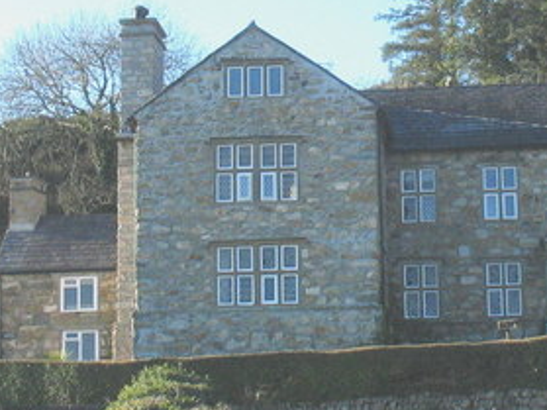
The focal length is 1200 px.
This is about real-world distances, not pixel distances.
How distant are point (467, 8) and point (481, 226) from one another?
31407 mm

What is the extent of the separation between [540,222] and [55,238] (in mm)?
16877

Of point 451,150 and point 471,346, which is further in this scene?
point 451,150

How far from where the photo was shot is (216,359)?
30.9 meters

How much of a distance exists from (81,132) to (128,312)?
79.5 ft

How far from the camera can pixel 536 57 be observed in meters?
64.1

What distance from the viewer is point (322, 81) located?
3694cm

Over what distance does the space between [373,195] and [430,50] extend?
36794mm

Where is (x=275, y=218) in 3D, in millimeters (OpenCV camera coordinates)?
(64, 420, 36626)

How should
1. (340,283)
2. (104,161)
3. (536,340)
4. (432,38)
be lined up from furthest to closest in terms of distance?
(432,38)
(104,161)
(340,283)
(536,340)

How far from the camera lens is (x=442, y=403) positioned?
30142mm

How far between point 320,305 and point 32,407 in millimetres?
9346

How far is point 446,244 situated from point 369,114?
5432 millimetres

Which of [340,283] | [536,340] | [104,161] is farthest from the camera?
[104,161]

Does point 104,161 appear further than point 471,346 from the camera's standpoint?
Yes

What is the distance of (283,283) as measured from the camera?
119ft

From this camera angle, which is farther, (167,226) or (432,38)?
(432,38)

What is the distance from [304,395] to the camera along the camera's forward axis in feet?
100

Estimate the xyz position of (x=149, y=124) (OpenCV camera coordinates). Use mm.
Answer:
(-3831, -2495, 37519)

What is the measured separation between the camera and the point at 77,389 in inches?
1246

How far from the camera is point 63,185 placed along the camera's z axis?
60646 millimetres

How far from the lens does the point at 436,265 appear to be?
127ft

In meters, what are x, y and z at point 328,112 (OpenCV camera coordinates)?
(1.69, -2.82, 36.75)
